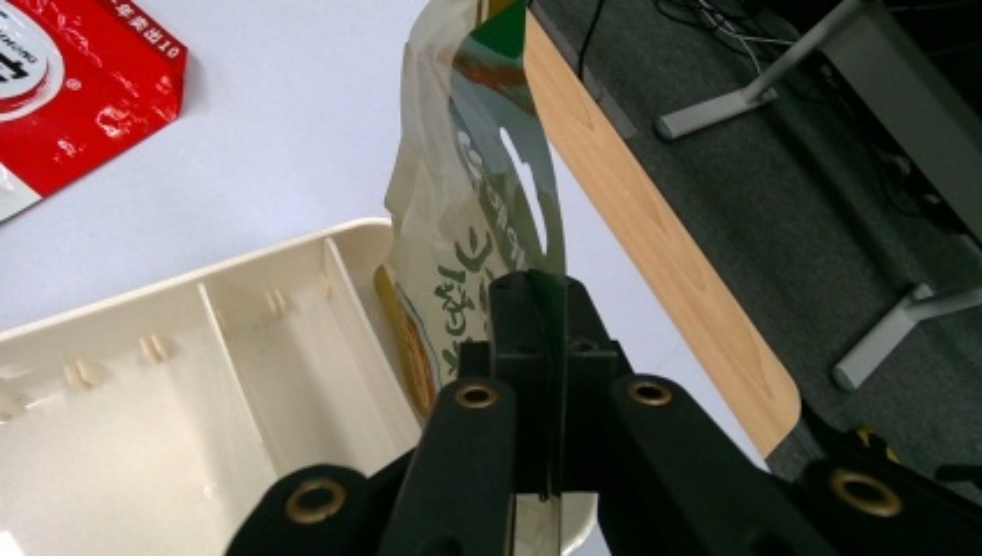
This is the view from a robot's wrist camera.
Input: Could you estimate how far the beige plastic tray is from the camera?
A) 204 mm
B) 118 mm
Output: A
